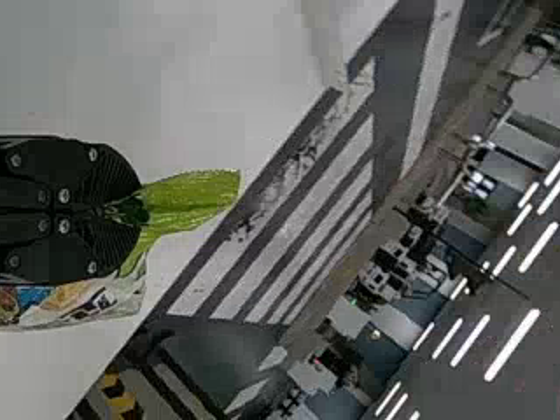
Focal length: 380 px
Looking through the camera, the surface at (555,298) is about 539 cm away.
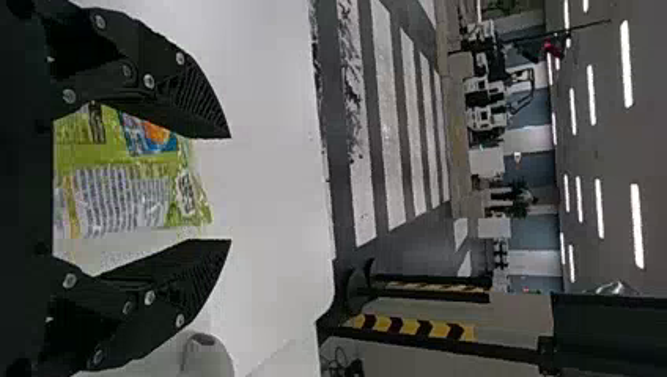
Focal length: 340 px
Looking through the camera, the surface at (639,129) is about 474 cm away.
